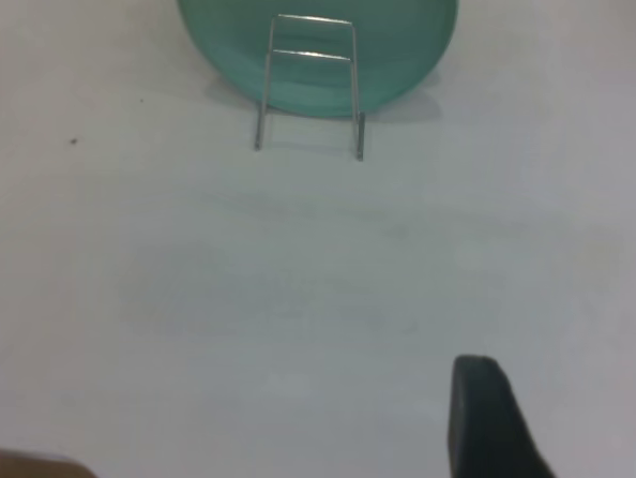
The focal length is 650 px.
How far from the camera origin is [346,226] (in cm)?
49.8

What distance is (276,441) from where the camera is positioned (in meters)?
0.413

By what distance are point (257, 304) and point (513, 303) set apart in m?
0.182

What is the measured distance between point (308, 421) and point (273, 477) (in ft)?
0.132

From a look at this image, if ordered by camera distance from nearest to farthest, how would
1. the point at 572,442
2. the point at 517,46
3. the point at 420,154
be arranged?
the point at 572,442 < the point at 420,154 < the point at 517,46

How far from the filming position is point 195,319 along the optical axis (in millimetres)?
456

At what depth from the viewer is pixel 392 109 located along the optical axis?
56.1cm

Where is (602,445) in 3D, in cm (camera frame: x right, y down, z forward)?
(17.9, 13.0, 41.4)

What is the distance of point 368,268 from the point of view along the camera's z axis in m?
0.479

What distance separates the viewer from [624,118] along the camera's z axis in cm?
55.8

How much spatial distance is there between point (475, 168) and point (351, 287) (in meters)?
0.150

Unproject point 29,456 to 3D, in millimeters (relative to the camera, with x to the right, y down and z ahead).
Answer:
(-179, 135, 407)

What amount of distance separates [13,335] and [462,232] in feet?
1.080

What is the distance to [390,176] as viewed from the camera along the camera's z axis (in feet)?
1.717

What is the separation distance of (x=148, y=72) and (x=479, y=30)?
0.306m

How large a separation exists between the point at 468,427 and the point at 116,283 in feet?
1.338

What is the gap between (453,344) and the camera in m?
0.448

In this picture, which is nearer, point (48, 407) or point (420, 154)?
point (48, 407)

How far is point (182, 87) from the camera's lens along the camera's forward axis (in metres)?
0.572

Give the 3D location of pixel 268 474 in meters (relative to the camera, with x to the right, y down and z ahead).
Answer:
(-0.031, 0.145, 0.402)

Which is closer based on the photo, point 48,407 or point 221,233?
point 48,407

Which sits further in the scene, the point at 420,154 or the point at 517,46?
the point at 517,46

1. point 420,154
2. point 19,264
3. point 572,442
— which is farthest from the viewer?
point 420,154
